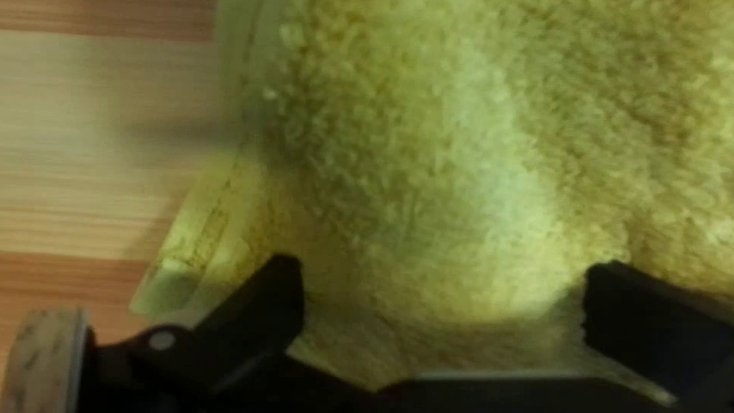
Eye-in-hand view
Range to pixel (75, 393)?
8.7 centimetres.
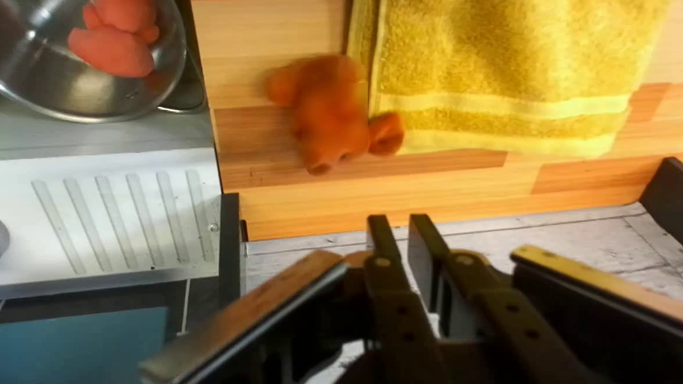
Range to the metal pot seen at (26, 69)?
26.8 centimetres.
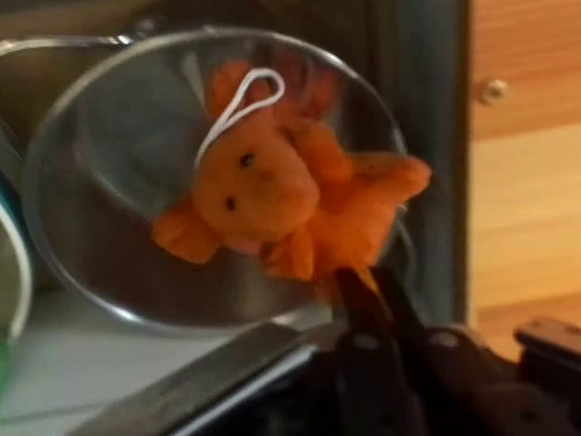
Range to the metal pot seen at (89, 159)?
24.9 centimetres.
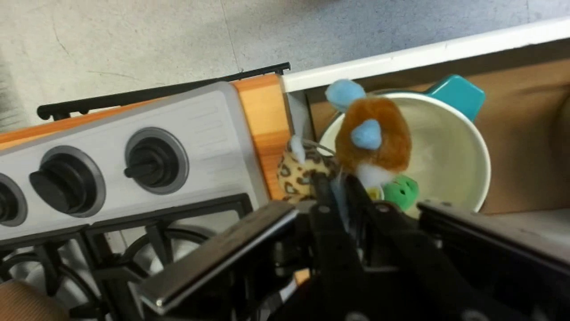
Range to the stove seen at (209, 120)?
21.9 centimetres.
